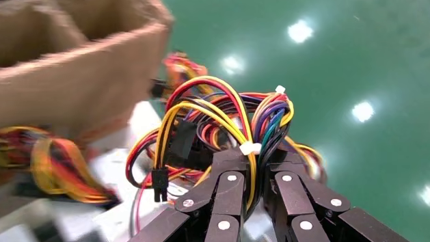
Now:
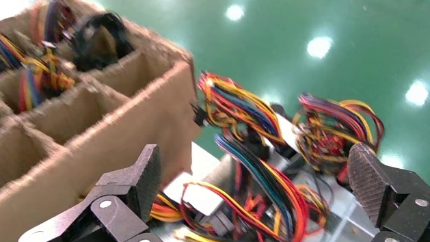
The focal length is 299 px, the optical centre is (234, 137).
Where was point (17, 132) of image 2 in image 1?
out of view
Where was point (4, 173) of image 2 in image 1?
out of view
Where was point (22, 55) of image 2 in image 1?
out of view
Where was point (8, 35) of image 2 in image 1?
out of view
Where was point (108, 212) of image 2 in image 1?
on the gripper
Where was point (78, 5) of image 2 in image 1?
out of view
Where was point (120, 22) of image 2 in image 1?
out of view
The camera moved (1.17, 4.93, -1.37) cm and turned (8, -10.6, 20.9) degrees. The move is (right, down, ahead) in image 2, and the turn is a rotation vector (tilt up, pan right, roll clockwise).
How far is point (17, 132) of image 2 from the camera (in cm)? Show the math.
Match in image 1: out of view, so can't triangulate
Depth: about 33.3 cm
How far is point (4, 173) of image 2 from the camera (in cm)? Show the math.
Match in image 1: out of view, so can't triangulate
Depth: about 34.1 cm
